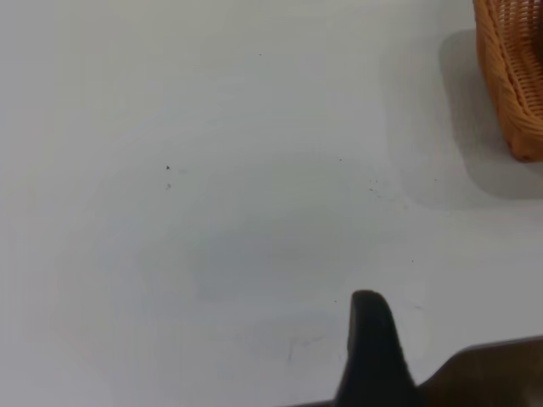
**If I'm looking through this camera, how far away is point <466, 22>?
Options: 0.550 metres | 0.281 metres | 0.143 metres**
0.550 metres

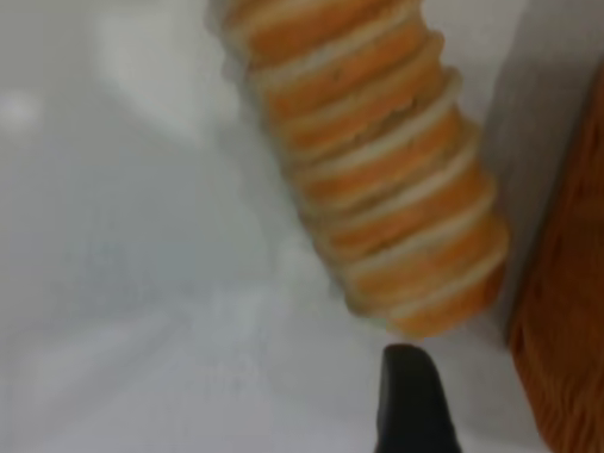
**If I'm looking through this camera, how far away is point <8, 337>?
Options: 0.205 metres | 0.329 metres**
0.205 metres

